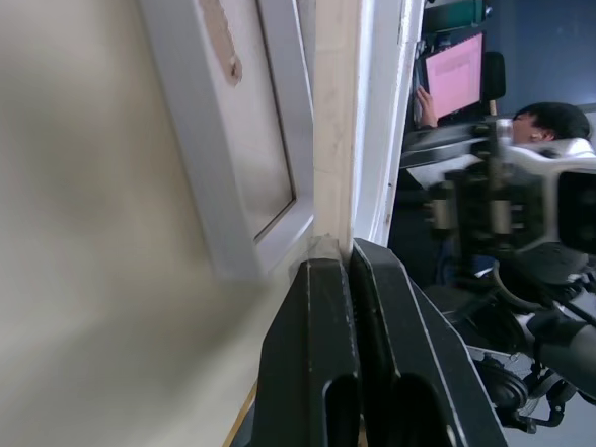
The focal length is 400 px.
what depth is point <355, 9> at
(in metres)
The z-distance from the camera to point <355, 9> is 0.068 metres.

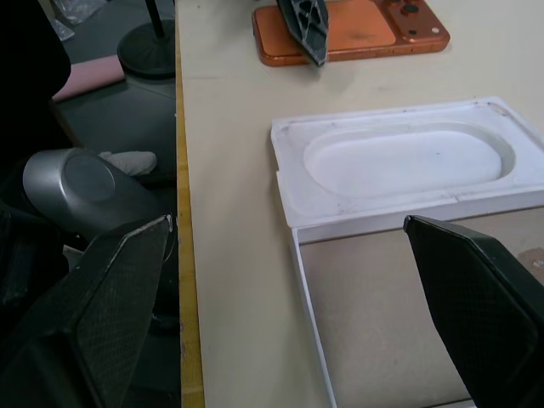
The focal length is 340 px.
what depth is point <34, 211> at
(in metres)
The z-distance from the camera to point <34, 211> is 0.306 metres.

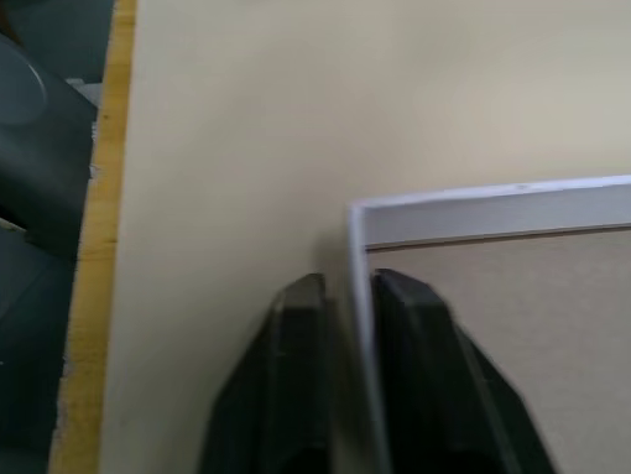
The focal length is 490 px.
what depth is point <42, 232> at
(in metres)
The z-distance from the camera to point <42, 232> is 0.327 metres.

